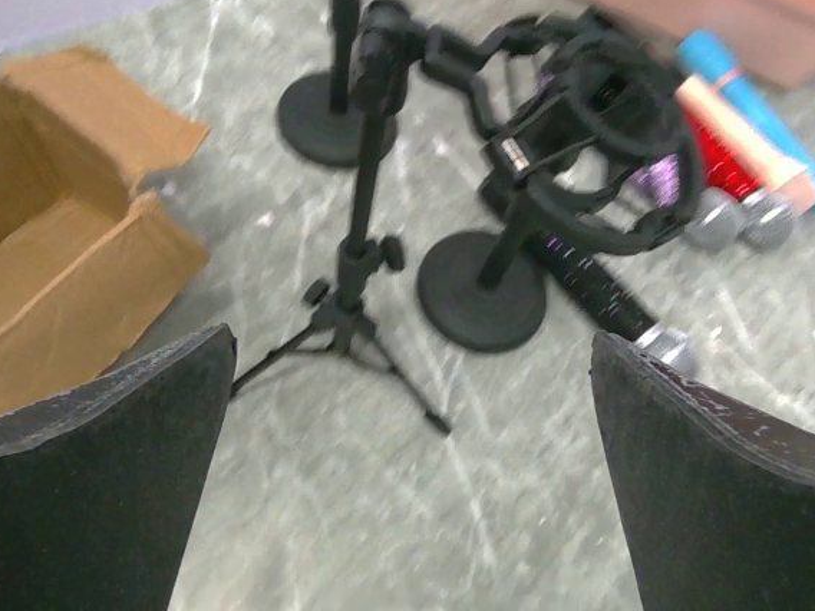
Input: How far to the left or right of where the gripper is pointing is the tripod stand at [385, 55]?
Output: 1.1 cm to the left
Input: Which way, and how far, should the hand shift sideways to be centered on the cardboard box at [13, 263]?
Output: 30.6 cm to the left
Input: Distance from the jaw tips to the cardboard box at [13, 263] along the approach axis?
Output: 20.5 cm
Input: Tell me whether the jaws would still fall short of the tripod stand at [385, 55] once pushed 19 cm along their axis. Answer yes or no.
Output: no
